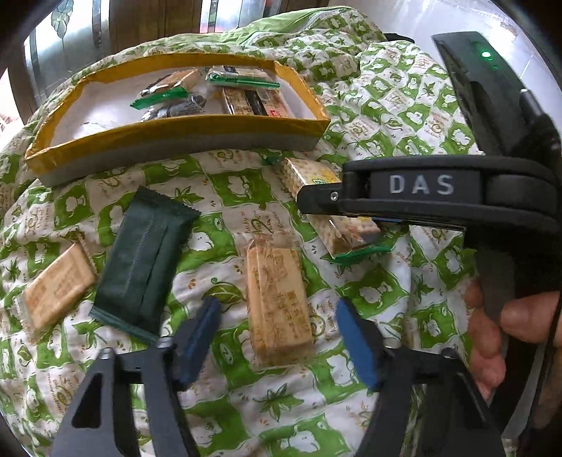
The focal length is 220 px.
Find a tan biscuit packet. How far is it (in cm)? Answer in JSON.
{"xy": [278, 306], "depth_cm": 12.3}
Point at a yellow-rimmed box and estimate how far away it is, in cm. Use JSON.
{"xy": [176, 132], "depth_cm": 13.1}
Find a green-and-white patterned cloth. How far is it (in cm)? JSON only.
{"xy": [218, 197], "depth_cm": 14.9}
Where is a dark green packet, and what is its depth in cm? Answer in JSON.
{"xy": [141, 267], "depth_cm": 10.9}
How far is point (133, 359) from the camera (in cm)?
6.3
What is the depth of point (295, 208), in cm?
16.4
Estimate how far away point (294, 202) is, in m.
0.166
